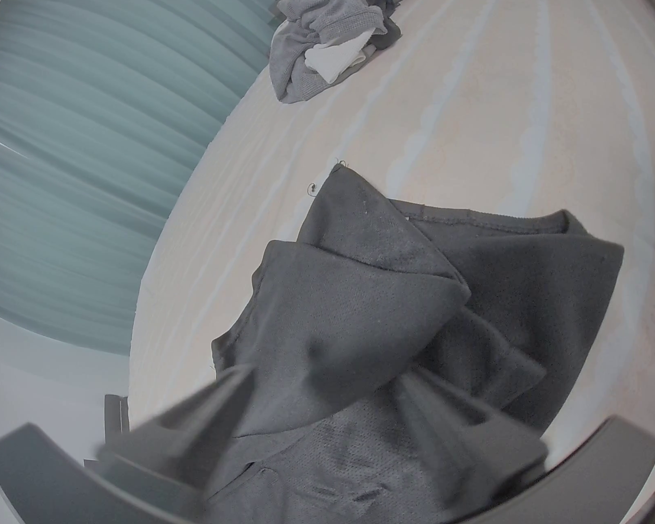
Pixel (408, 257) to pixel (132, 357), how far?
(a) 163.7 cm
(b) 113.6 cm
(b)
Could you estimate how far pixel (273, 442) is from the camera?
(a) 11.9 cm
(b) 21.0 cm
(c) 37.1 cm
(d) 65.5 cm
(a)
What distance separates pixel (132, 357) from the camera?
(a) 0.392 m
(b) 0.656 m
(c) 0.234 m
(b)
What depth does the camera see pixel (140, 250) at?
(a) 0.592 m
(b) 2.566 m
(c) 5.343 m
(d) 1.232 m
(d)
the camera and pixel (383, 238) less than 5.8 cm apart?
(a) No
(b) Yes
(a)
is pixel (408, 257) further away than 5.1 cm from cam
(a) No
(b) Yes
(b)
